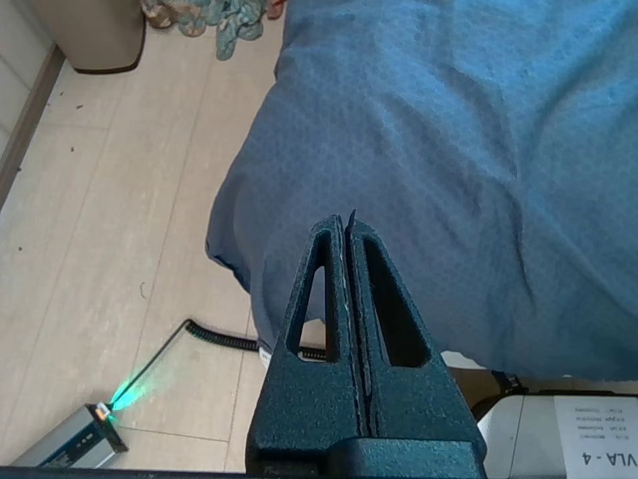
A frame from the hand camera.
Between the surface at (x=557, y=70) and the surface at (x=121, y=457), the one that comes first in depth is the surface at (x=557, y=70).
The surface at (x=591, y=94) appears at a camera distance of 30.0 centimetres.
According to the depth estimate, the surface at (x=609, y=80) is 30.6 centimetres from the camera.
